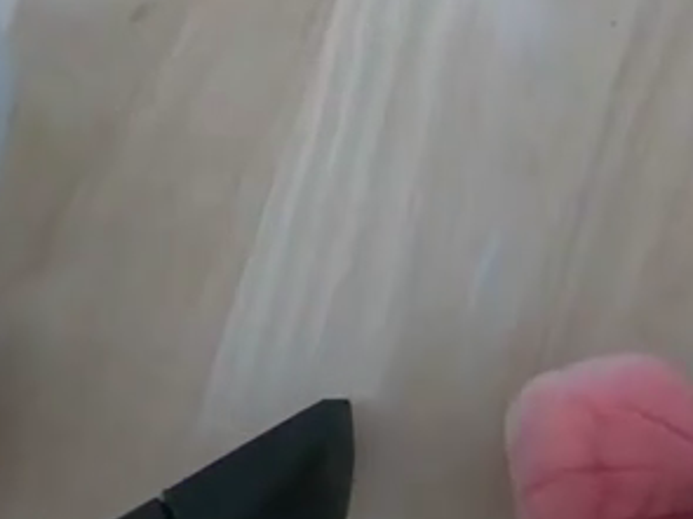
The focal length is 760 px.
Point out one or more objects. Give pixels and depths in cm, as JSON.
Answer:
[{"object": "small round pink-red fruit", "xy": [626, 473], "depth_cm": 9.3}]

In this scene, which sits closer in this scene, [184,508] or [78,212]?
[184,508]

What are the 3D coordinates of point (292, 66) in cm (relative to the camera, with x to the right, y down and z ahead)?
(-0.8, -3.0, 12.5)

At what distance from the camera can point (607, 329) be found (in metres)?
0.109

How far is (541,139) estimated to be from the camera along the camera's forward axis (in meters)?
0.116

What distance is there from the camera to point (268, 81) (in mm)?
125

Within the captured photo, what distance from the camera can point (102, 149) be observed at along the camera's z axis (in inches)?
5.00

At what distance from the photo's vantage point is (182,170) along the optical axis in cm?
12.4

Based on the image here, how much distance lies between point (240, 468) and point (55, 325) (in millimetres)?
52

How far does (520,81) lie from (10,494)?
0.322 feet

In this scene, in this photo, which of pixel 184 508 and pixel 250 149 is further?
pixel 250 149

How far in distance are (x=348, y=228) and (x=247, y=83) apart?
0.028m

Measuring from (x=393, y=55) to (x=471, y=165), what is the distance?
2.2 cm

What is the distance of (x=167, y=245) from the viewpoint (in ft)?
0.402

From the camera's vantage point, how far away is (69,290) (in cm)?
12.4

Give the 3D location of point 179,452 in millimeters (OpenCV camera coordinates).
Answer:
(-24, 28, 117)

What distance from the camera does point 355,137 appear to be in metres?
0.121
